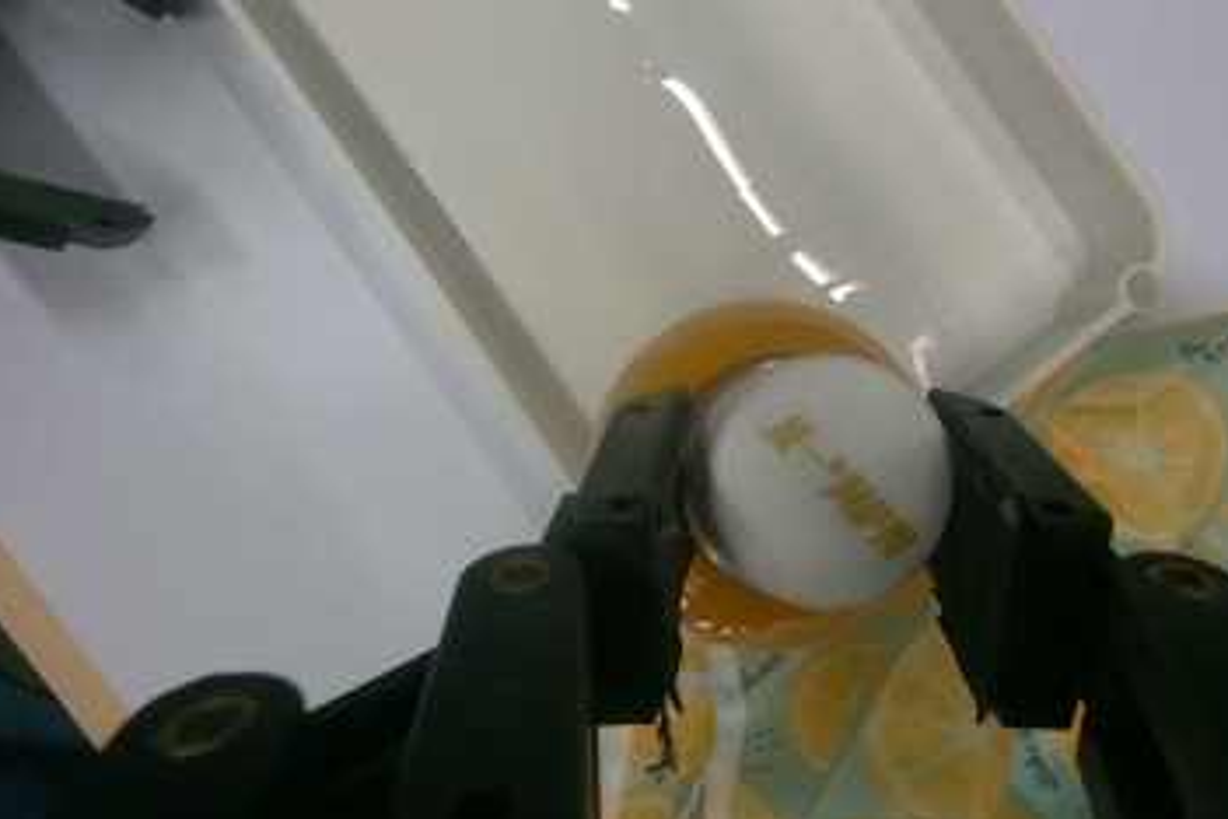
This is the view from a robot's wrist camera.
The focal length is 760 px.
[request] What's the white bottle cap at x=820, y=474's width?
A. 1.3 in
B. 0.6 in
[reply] A.
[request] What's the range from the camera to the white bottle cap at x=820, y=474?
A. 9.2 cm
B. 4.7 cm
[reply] A.
